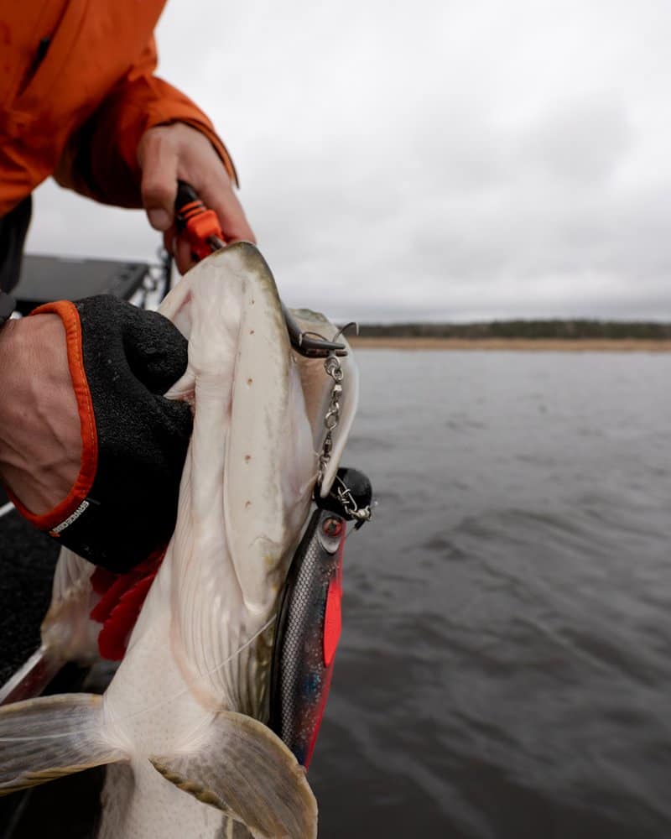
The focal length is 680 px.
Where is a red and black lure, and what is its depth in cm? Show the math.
Position in the image: (313, 617)
Opposite edges: (298, 761), (340, 469)
Apparent size = sqrt((340 - 298)^2 + (761 - 469)^2) = 295 px
True size ≈ 13.3 cm
Depth = focal length * true size / apparent size = 680 * 13.3 / 295 = 30.7 cm
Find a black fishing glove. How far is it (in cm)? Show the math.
Position in the image: (121, 431)
Opposite edges: (118, 570), (123, 303)
Apparent size = sqrt((123 - 118)^2 + (570 - 303)^2) = 267 px
True size ≈ 11.4 cm
Depth = focal length * true size / apparent size = 680 * 11.4 / 267 = 29.0 cm
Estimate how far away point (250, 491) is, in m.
0.29
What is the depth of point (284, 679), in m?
0.31
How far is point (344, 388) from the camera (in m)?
0.32
